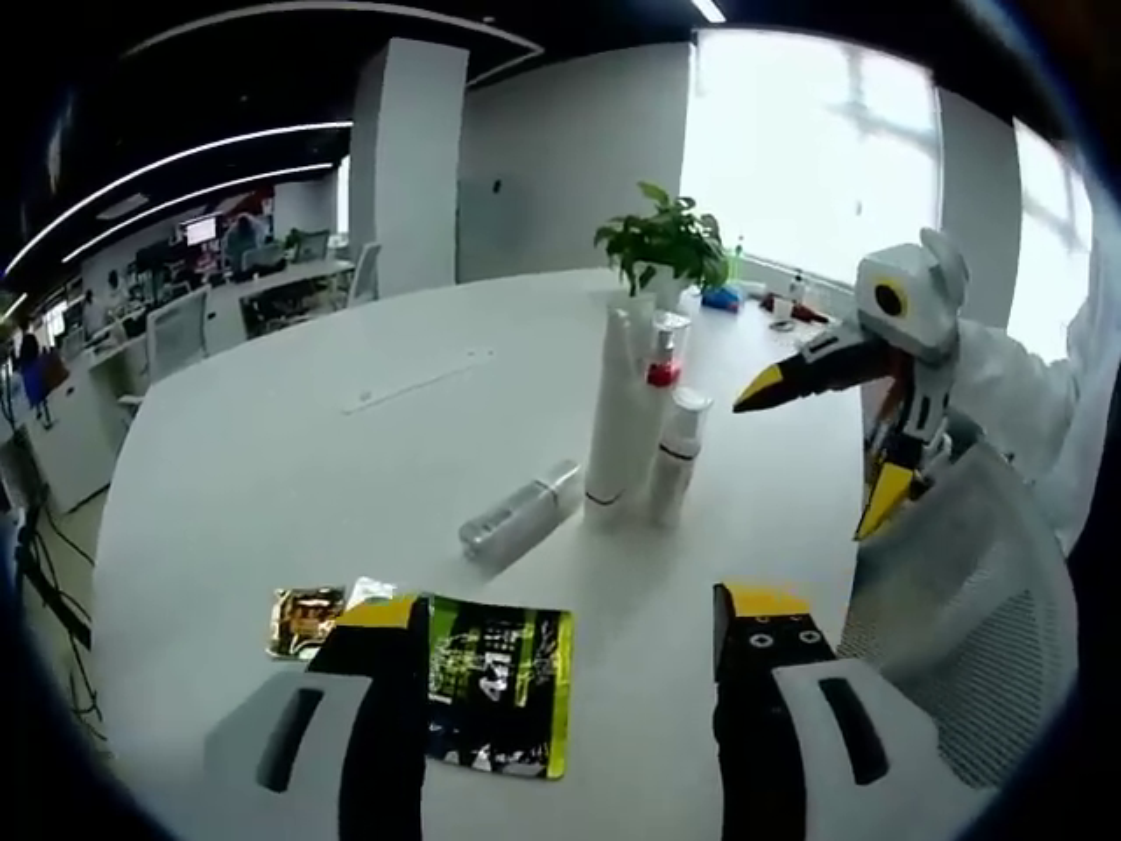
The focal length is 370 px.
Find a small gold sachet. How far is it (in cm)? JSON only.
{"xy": [307, 619], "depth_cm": 19.2}
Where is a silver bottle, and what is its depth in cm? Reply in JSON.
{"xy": [521, 512], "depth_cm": 28.0}
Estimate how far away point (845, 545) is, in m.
0.278
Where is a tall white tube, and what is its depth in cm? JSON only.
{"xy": [626, 412], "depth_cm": 24.6}
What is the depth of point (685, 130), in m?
1.918
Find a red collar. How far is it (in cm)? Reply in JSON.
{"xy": [662, 375], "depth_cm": 27.1}
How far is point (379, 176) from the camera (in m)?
2.052
